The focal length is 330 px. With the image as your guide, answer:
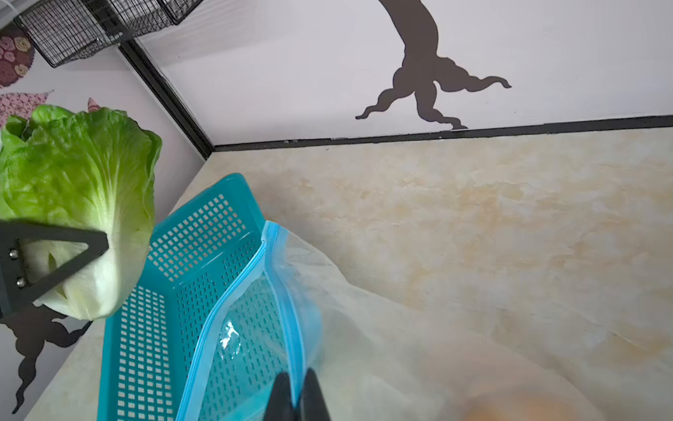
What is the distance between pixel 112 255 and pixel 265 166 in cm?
46.1

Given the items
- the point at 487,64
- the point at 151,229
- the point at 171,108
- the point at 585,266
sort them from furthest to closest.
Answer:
1. the point at 171,108
2. the point at 487,64
3. the point at 585,266
4. the point at 151,229

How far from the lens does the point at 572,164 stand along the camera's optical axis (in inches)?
18.14

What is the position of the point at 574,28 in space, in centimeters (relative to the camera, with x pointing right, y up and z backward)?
(29.4, 21.5, -44.9)

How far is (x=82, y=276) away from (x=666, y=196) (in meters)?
0.588

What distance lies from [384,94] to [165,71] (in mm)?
516

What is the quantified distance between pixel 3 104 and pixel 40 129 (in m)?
0.475

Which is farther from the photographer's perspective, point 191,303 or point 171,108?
point 171,108

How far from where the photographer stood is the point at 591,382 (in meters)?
0.325

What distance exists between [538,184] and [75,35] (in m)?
0.816

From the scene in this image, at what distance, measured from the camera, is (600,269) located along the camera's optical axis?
1.239ft

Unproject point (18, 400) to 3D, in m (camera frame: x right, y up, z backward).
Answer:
(-0.595, -0.334, -0.553)

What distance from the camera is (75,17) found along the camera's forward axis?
562mm

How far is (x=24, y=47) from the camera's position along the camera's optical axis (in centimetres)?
52.2

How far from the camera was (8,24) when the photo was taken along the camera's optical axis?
0.479 metres

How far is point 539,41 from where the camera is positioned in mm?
471

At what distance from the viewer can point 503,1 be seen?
1.474 ft

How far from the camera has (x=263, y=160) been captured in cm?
71.9

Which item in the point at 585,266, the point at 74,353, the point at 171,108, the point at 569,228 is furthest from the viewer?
the point at 171,108

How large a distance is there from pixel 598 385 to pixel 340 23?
52.2cm

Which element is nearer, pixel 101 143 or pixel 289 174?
pixel 101 143

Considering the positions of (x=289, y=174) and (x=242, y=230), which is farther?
(x=289, y=174)

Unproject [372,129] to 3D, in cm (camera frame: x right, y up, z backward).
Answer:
(6.5, 15.0, -65.5)
